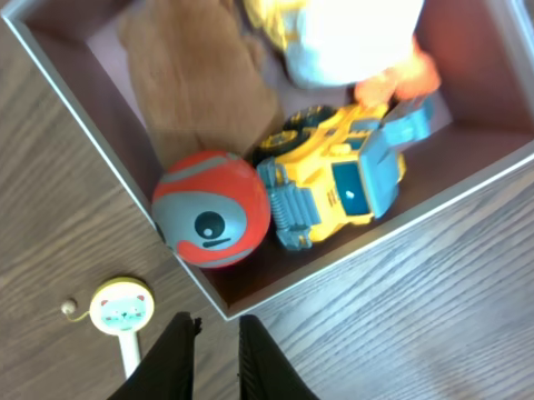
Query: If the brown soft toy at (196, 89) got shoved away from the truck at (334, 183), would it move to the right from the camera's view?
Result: no
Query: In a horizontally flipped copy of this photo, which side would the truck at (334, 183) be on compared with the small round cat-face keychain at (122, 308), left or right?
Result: left
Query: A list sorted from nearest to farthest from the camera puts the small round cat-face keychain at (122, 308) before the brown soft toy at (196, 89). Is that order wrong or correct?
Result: wrong
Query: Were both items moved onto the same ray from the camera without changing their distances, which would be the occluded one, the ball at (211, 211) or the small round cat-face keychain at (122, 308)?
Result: the small round cat-face keychain
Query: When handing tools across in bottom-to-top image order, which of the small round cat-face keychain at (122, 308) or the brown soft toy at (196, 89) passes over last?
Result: the brown soft toy
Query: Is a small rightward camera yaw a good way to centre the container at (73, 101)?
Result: no
